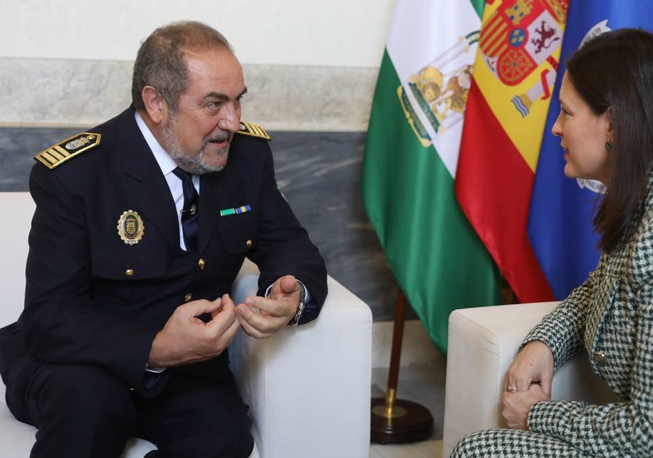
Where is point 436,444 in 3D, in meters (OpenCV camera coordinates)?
(0.35, 0.69, 2.88)

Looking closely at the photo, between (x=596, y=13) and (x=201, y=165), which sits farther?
(x=596, y=13)

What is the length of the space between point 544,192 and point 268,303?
3.98 feet

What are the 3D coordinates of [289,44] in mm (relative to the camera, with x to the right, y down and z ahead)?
(-128, -642, 3140)

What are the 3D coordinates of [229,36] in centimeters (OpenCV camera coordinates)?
(-33, -65, 308)

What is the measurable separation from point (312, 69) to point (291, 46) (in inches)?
4.3

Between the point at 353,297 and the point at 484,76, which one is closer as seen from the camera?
the point at 353,297

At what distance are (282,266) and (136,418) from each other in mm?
481

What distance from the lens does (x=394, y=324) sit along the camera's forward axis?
3232 millimetres

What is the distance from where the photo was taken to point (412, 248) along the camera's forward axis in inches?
115

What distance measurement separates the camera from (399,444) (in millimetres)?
2887

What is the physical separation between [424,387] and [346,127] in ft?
3.29

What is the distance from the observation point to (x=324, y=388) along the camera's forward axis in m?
2.03

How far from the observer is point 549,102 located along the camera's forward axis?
110 inches

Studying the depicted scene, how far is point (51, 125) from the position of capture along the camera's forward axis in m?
2.89

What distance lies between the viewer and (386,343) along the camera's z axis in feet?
11.3

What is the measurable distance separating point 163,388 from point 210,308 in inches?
10.3

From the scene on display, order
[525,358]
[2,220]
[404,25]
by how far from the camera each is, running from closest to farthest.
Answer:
1. [525,358]
2. [2,220]
3. [404,25]

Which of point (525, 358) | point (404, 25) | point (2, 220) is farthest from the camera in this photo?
point (404, 25)

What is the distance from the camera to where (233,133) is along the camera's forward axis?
7.10 feet

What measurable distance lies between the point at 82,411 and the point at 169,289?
15.2 inches

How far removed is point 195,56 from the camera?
2010mm
